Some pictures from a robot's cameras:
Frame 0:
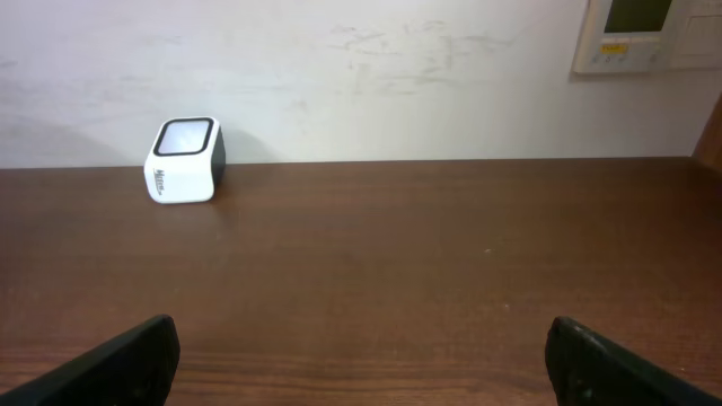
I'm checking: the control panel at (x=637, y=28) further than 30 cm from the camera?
Yep
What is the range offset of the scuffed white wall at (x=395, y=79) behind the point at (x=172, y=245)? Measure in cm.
Approx. 13.3 cm
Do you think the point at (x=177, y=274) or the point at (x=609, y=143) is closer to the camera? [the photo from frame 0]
The point at (x=177, y=274)
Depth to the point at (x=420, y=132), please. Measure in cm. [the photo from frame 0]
Approx. 60.5 cm
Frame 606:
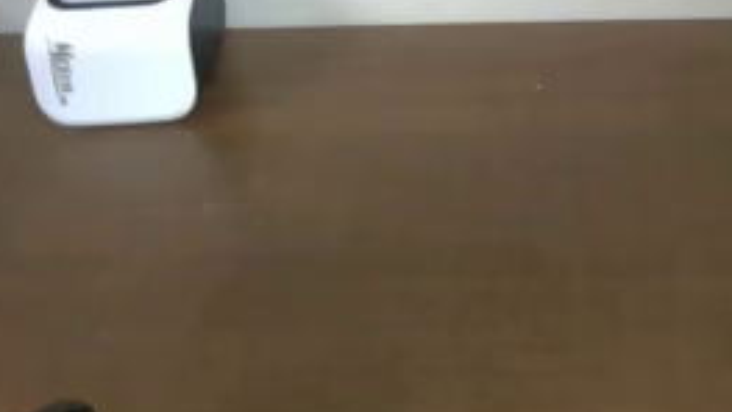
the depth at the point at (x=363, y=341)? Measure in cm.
Approx. 37.0 cm
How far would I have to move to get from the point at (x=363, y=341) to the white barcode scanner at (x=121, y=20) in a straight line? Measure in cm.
Approx. 25.6 cm
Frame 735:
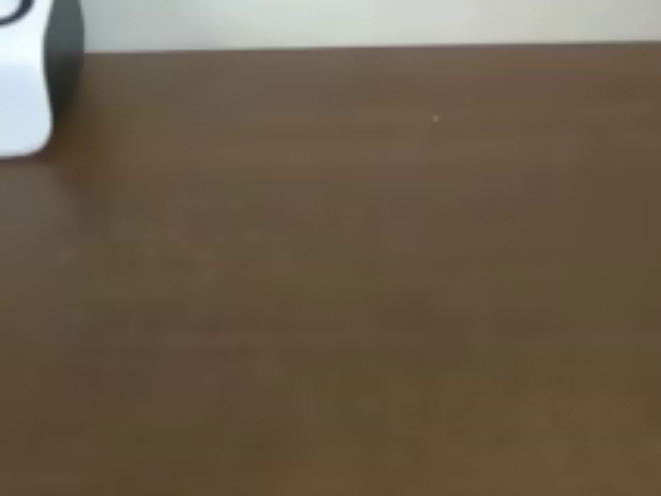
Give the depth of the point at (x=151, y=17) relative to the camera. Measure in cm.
Approx. 63.3 cm
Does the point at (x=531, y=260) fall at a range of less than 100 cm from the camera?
Yep
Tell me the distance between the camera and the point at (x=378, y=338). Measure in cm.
Approx. 39.0 cm
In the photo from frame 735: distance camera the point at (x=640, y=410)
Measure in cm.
Approx. 34.3 cm
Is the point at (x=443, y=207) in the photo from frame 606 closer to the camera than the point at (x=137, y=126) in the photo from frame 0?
Yep
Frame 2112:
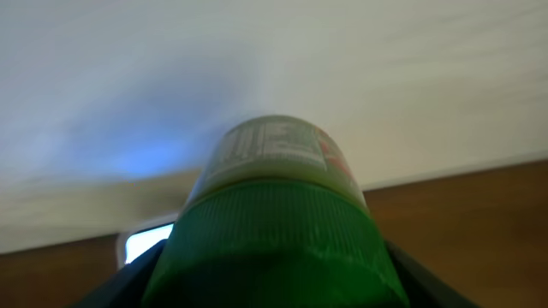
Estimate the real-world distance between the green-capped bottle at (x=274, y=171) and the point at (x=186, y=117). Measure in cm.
Approx. 14.0 cm
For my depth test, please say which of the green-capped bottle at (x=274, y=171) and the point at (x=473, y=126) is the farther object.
The point at (x=473, y=126)
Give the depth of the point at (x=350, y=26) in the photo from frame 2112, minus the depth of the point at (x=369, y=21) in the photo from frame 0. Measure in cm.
-37.2 cm
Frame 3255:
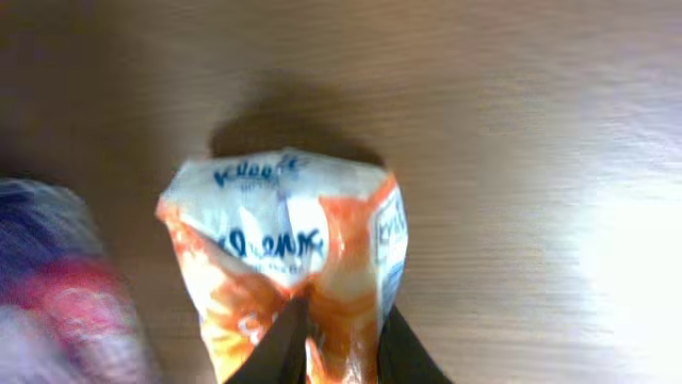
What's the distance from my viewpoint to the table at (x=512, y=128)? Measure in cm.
Approx. 7.5 cm
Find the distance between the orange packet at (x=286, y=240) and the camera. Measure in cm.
Approx. 7.8 cm
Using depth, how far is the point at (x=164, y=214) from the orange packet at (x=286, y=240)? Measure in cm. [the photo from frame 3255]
Approx. 3.2 cm
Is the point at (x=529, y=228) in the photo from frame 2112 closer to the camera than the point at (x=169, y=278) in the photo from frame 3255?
Nope
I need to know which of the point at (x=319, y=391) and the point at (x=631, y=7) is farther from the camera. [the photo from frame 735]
The point at (x=631, y=7)
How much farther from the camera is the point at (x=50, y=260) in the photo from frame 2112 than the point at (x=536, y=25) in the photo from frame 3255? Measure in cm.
31.6 cm
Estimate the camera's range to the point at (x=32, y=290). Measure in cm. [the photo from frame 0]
Approx. 36.6 cm
